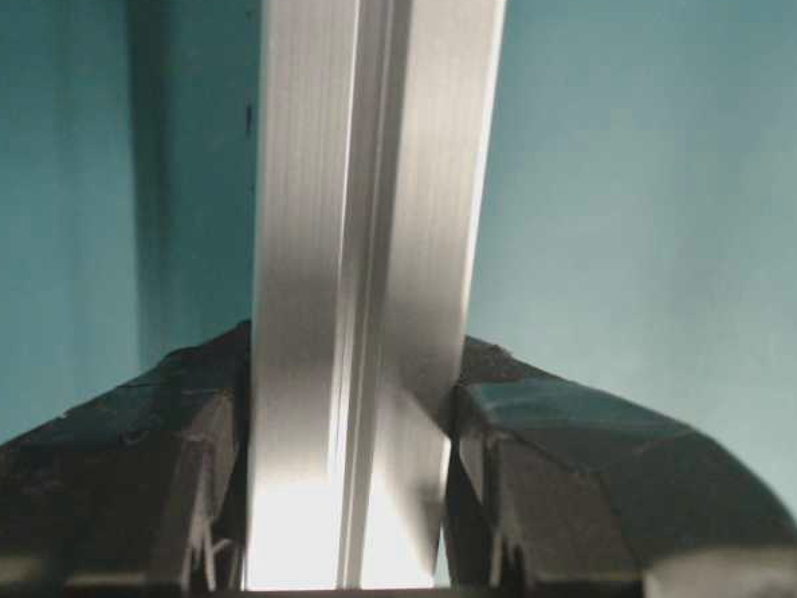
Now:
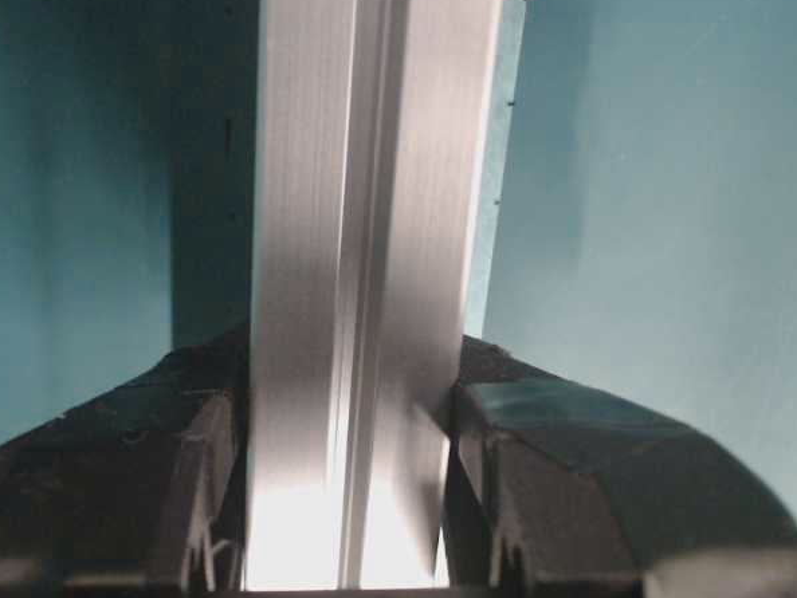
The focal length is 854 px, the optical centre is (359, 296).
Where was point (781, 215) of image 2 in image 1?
[733, 198]
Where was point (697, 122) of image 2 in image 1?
[660, 120]
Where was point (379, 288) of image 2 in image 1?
moved
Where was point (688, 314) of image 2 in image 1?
[655, 282]
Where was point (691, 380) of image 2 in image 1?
[658, 338]
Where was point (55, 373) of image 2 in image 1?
[119, 333]
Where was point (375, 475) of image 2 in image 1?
moved
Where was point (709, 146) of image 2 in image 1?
[670, 140]
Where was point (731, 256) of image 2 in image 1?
[691, 233]
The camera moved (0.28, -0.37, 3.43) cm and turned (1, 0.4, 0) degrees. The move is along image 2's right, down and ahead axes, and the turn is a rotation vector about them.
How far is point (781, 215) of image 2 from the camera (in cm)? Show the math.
Same point in image 1: (733, 198)
Lens distortion: small
Corrected for the turn = (733, 198) rotated by (-1, -0.4, 0) degrees = (725, 213)
Parallax in x = 725 − 781 = -56 px
Pixels from centre = 725 − 359 = 366 px
Depth = (focal length × move right − pixels from centre × move ahead) ÷ parallax = (854 × 0.28 − 366 × 3.43) ÷ (-56) = (239.12 − 1255.38) ÷ (-56) = -1016.26 ÷ (-56) = 18.1 cm
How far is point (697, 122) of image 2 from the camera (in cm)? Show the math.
Same point in image 1: (660, 120)
Lens distortion: small
Corrected for the turn = (660, 120) rotated by (-1, -0.4, 0) degrees = (652, 136)
Parallax in x = 652 − 697 = -45 px
Pixels from centre = 652 − 359 = 293 px
Depth = (focal length × move right − pixels from centre × move ahead) ÷ parallax = (854 × 0.28 − 293 × 3.43) ÷ (-45) = (239.12 − 1004.99) ÷ (-45) = -765.87 ÷ (-45) = 17.0 cm
